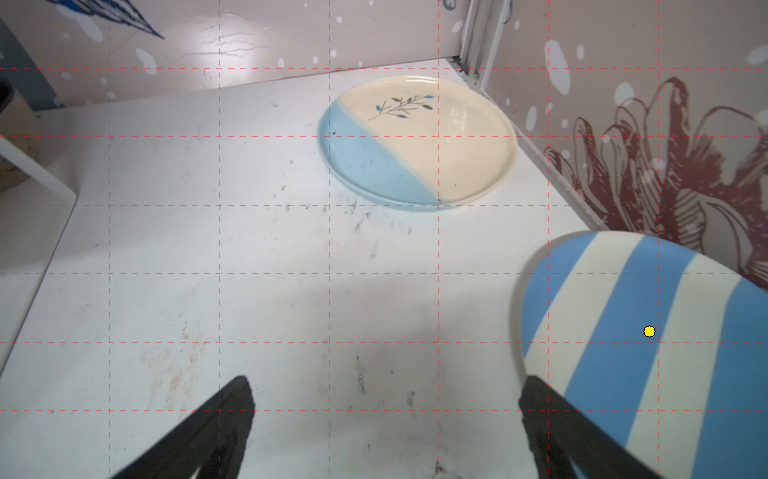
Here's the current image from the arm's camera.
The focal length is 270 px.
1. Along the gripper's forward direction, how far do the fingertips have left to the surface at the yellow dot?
3 in
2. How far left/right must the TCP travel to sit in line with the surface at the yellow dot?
7 in to the right
